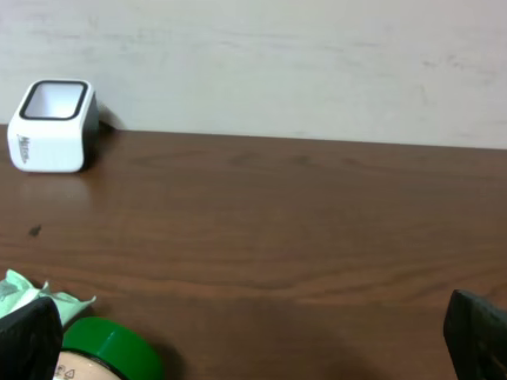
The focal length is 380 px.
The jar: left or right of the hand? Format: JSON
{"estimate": "left"}

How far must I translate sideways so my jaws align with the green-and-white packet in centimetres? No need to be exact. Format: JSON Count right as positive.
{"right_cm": -17}

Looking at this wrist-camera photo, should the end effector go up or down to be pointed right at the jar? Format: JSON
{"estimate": "down"}

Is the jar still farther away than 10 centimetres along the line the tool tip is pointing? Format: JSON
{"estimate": false}

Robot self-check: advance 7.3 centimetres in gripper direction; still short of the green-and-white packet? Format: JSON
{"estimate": true}

